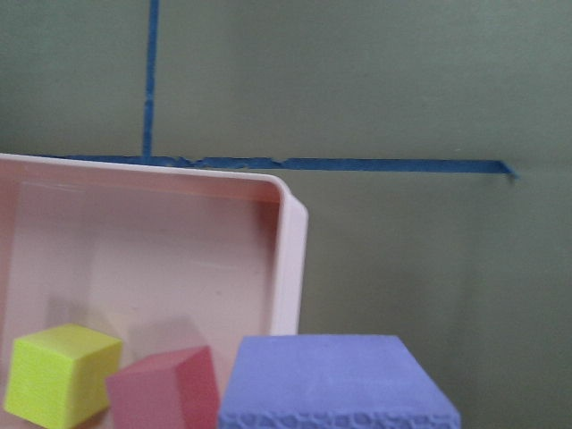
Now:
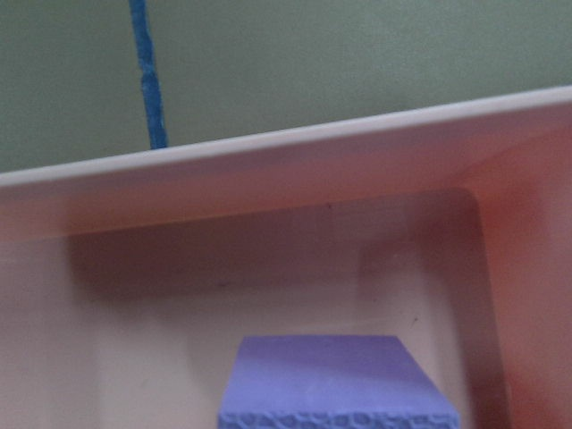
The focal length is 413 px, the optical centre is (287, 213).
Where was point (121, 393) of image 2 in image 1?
[120, 286]
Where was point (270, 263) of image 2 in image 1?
[211, 230]
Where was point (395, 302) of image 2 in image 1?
[273, 266]
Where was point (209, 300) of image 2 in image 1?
[175, 244]
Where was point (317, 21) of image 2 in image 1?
[265, 90]
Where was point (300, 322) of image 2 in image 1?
[220, 266]
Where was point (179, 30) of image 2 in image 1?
[187, 81]
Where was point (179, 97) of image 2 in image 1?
[180, 123]
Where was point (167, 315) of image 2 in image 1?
[151, 248]
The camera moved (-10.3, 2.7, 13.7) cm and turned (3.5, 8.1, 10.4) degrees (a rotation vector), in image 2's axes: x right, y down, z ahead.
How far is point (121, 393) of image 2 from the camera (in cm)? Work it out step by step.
Match in image 1: (120, 286)
Lens distortion: small
With the camera's turn undone = (120, 286) rotated by (-3.5, -8.1, -10.4) degrees = (65, 356)
Parallax in x = 65 - 121 = -56 px
Pixels from centre = 65 - 287 = -222 px
Depth = (focal length * move right - pixels from centre * move ahead) / parallax = (413 * (-10.3) - (-222) * 13.7) / (-56) = (-4253.9 - (-3041.4)) / (-56) = -1212.5 / (-56) = 21.7 cm
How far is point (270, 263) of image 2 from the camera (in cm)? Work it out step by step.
Match in image 1: (211, 230)
Lens distortion: small
With the camera's turn undone = (211, 230) rotated by (-3.5, -8.1, -10.4) degrees = (155, 276)
Parallax in x = 155 - 270 = -115 px
Pixels from centre = 155 - 287 = -132 px
Depth = (focal length * move right - pixels from centre * move ahead) / parallax = (413 * (-10.3) - (-132) * 13.7) / (-115) = (-4253.9 - (-1808.4)) / (-115) = -2445.5 / (-115) = 21.3 cm
